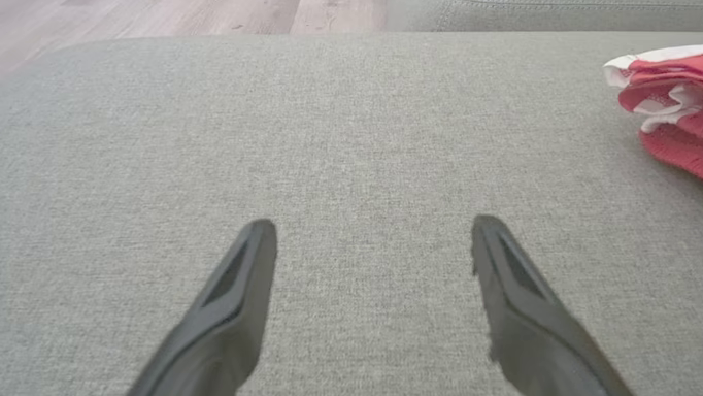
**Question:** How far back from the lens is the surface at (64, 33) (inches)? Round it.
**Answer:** About 54in

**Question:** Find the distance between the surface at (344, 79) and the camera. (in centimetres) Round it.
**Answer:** About 34cm

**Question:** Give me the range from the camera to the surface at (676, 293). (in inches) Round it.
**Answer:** About 8in

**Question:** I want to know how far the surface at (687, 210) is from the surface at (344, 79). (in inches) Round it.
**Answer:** About 9in

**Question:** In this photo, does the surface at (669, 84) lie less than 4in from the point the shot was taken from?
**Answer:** No

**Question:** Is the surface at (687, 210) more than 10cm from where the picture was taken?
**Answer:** Yes

